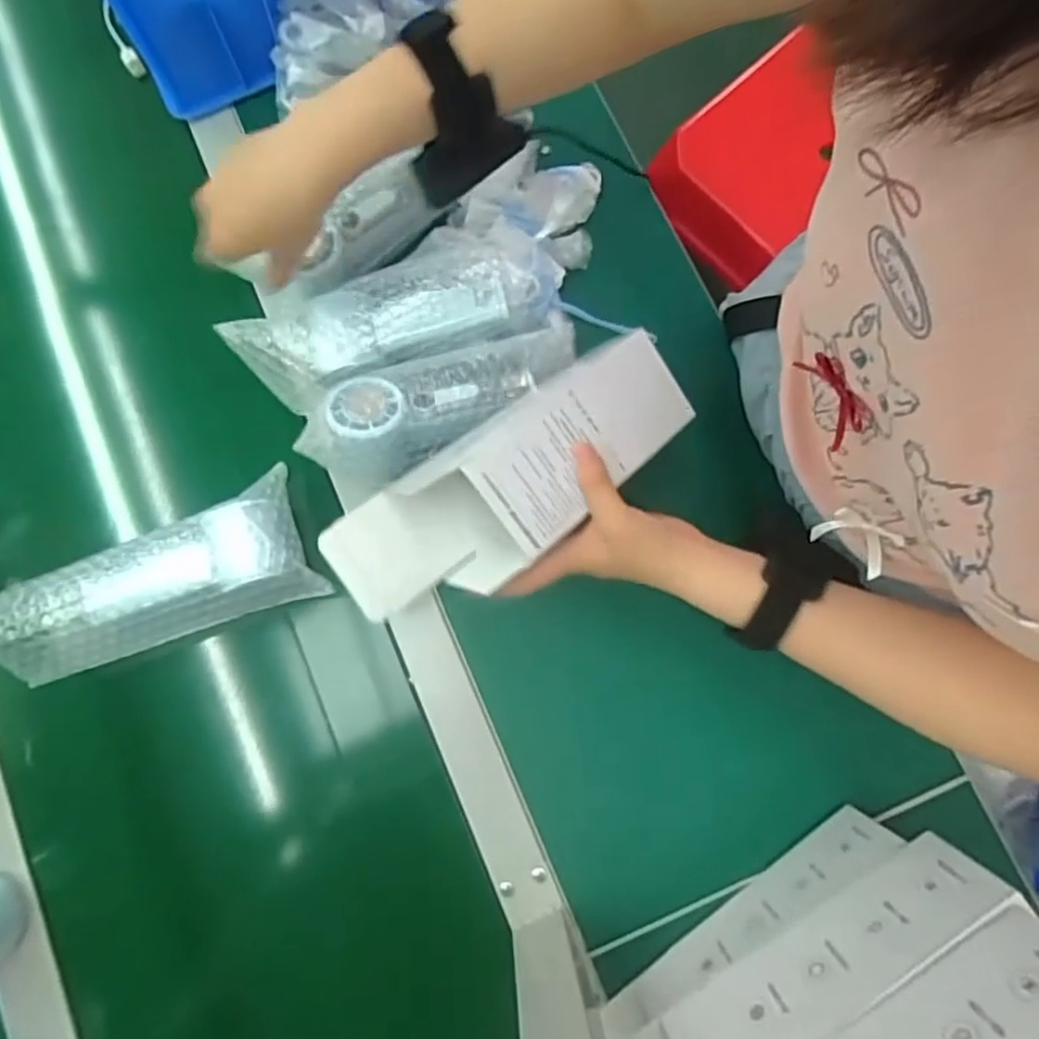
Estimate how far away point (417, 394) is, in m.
0.46
